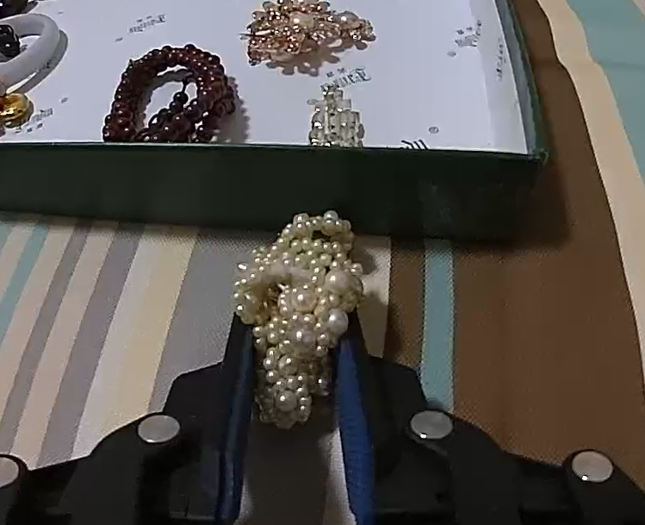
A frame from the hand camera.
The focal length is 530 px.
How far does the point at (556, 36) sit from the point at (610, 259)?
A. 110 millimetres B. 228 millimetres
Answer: A
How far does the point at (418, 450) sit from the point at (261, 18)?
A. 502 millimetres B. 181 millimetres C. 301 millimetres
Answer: B
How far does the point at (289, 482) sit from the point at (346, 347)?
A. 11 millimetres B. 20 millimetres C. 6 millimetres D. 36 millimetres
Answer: D
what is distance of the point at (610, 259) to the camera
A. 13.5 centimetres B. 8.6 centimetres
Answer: A
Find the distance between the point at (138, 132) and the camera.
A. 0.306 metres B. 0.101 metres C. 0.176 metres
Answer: C
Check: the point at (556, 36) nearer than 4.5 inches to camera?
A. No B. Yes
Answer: A
